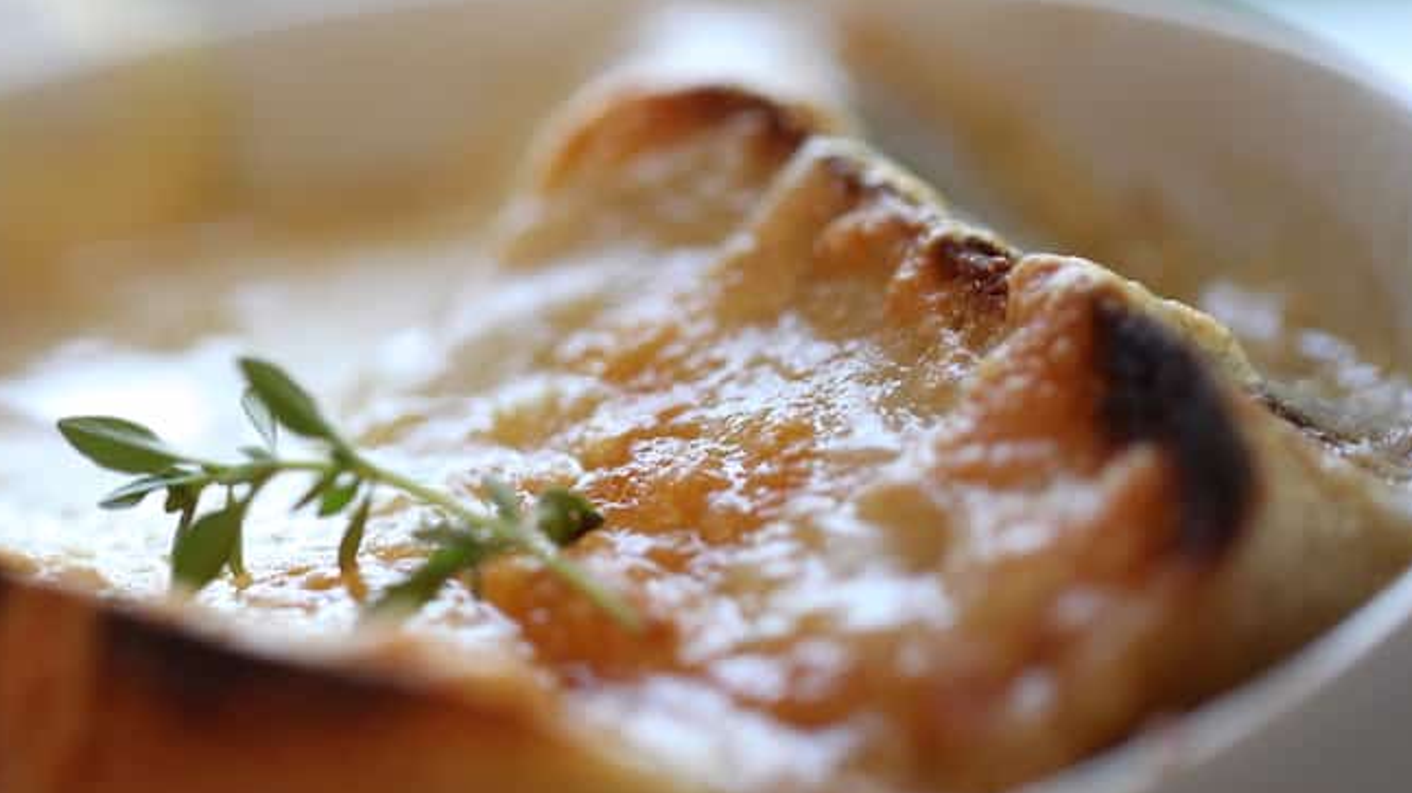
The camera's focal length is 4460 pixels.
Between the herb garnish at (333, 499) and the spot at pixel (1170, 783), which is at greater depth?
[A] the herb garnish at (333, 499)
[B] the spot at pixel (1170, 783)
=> [A]
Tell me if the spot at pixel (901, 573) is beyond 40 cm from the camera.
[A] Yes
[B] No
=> [B]
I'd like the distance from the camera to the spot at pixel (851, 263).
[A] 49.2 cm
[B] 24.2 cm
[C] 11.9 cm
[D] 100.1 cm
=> [B]
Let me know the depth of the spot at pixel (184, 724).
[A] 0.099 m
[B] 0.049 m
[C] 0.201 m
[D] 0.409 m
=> [C]
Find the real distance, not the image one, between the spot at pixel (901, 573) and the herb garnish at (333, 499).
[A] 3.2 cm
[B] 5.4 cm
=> [A]
